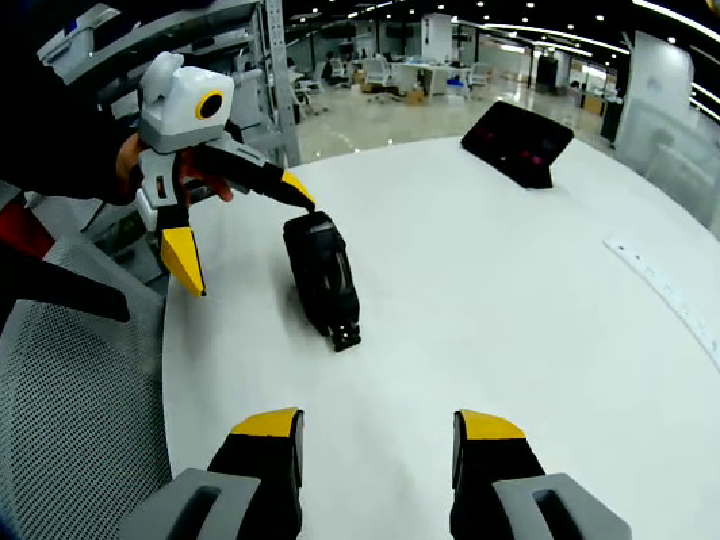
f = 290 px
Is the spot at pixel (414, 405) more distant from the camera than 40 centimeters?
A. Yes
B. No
B.
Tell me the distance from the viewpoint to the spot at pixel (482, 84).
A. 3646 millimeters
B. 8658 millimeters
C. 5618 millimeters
A.
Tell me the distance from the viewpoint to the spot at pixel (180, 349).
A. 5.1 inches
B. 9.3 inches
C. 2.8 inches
B.
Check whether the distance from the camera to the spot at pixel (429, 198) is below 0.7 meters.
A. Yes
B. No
A.
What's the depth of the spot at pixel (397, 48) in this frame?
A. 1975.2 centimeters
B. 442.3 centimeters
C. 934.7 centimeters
B.
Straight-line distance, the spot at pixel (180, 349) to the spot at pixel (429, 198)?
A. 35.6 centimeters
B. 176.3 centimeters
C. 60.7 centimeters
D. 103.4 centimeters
A.
